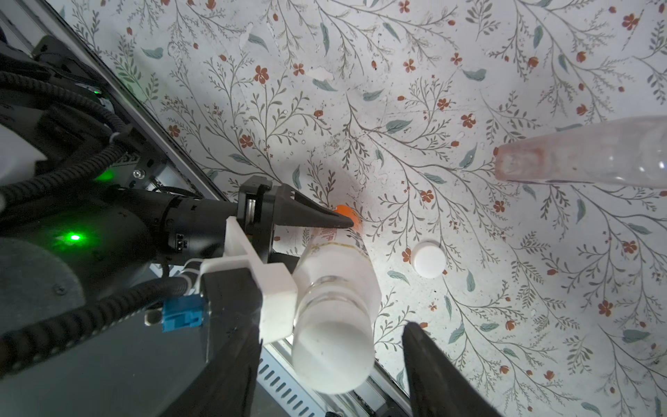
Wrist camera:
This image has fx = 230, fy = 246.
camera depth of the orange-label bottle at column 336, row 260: 0.144 m
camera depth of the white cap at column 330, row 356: 0.104 m
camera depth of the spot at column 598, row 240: 0.282 m
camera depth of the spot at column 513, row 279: 0.292 m
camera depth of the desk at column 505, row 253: 0.289 m
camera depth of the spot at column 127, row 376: 0.326 m
